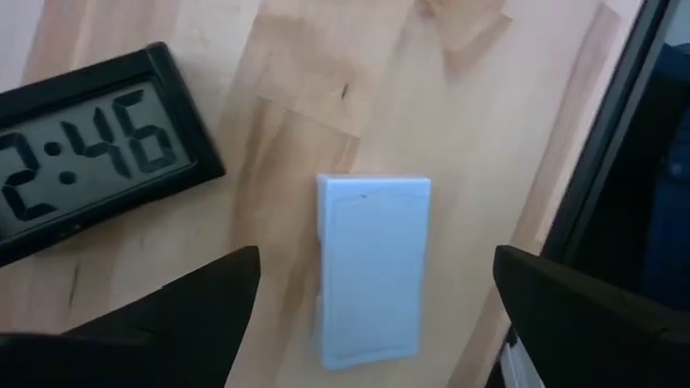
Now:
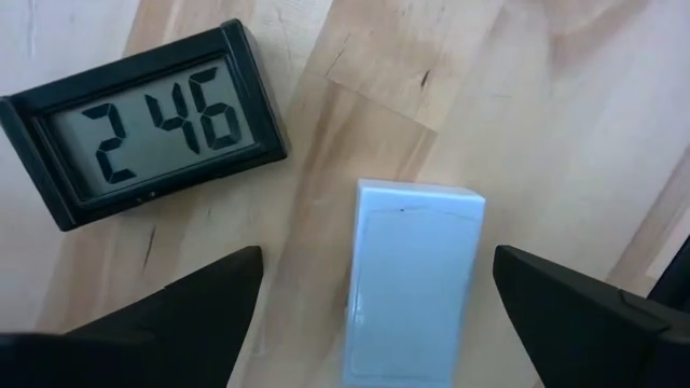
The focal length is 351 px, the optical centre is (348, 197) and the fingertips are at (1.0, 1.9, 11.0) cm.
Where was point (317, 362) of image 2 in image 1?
[278, 360]
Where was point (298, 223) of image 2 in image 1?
[239, 237]
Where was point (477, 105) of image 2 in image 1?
[391, 112]
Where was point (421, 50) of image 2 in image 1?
[338, 65]
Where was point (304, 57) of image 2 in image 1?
[230, 76]
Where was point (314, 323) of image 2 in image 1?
[268, 328]
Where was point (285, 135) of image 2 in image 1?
[219, 152]
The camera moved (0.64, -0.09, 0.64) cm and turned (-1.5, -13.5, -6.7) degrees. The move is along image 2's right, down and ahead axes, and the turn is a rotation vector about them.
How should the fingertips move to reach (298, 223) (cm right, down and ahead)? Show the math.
Match in image 1: (239, 237)
Lens distortion: small
Without the rotation = (239, 237) rotated by (1.5, 13.5, 6.7) degrees = (322, 218)
Disparity in x = 322 - 298 = 24 px
Pixels from centre = 322 - 348 = -26 px
Depth = (focal length * move right - pixels from centre * move ahead) / disparity = (351 * 0.64 - (-26) * 0.64) / 24 = (224.64 - (-16.64)) / 24 = 241.28 / 24 = 10.1 cm
Right of the camera = (x - centre x) * depth / focal length = (298 - 348) * 10.1 / 351 = -1.4 cm
Down from the camera = (y - centre y) * depth / focal length = (223 - 197) * 10.1 / 351 = 0.7 cm
Offset = (right, down, depth) - fingertips = (-1.4, 0.7, 10.1) - (1.0, 1.9, 11.0) = (-2.4, -1.2, -0.9) cm
Between the fingers? maybe
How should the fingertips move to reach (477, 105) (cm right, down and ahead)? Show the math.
Match in image 1: (391, 112)
Lens distortion: small
Without the rotation = (391, 112) rotated by (1.5, 13.5, 6.7) degrees = (491, 108)
Disparity in x = 491 - 477 = 14 px
Pixels from centre = 491 - 348 = 143 px
Depth = (focal length * move right - pixels from centre * move ahead) / disparity = (351 * 0.64 - 143 * 0.64) / 14 = (224.64 - 91.52) / 14 = 133.12 / 14 = 9.5 cm
Right of the camera = (x - centre x) * depth / focal length = (477 - 348) * 9.5 / 351 = 3.5 cm
Down from the camera = (y - centre y) * depth / focal length = (105 - 197) * 9.5 / 351 = -2.5 cm
Offset = (right, down, depth) - fingertips = (3.5, -2.5, 9.5) - (1.0, 1.9, 11.0) = (2.5, -4.4, -1.5) cm
Between the fingers? no
